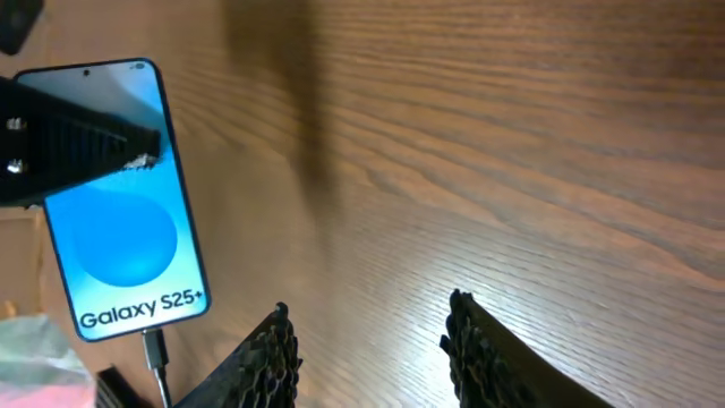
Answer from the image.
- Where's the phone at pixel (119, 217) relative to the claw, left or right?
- left
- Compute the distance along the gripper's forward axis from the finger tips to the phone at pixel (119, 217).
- roughly 11.4 cm
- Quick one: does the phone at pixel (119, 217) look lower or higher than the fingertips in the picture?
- higher
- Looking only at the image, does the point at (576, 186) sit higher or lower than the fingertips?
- higher
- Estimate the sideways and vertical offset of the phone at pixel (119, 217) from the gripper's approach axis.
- 13.8 cm to the left, 2.3 cm down
